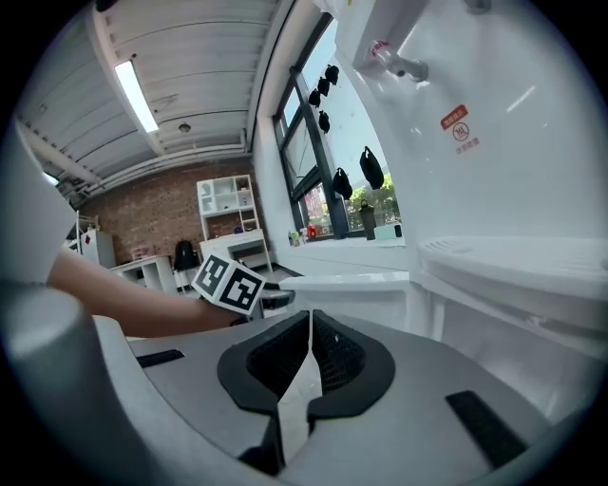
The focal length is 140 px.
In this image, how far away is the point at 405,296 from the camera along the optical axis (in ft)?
0.632

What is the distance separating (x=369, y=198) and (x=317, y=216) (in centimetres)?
77.8

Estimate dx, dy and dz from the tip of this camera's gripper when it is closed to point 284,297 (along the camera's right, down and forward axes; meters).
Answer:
(-0.049, 0.059, 0.167)

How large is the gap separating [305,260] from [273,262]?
5.324ft

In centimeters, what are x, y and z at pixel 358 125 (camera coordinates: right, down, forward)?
(32.0, -80.9, 81.3)

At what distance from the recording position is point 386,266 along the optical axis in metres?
0.526

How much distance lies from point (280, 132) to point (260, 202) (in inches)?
54.45

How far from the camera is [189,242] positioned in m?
2.101

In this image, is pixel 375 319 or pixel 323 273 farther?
pixel 323 273

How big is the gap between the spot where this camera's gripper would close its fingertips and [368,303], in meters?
0.169

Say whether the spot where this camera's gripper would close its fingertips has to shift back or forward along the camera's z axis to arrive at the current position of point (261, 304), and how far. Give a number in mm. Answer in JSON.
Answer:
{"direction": "forward", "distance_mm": 126}

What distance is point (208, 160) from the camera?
2373 millimetres

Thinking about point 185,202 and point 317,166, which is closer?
point 317,166

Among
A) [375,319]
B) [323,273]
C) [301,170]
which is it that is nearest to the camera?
[375,319]

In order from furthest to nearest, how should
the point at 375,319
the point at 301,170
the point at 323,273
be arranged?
the point at 301,170
the point at 323,273
the point at 375,319

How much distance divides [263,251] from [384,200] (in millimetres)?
2463

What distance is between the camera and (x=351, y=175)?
3.319 ft

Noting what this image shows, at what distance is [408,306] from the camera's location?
0.190 meters

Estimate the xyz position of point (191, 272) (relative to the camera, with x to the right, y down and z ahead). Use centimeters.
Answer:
(-215.4, 55.3, 208.5)

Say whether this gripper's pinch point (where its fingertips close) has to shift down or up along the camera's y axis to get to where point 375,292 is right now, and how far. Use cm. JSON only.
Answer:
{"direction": "down", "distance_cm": 3.0}

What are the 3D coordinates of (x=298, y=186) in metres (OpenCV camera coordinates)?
(-0.167, -0.679, 1.687)

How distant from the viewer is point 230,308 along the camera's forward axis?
175 millimetres

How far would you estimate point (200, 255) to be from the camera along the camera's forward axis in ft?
7.470

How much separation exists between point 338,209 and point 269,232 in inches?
69.32

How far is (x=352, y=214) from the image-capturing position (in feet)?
3.658

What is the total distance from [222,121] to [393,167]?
3.179 metres

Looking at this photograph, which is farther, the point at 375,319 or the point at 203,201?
the point at 203,201
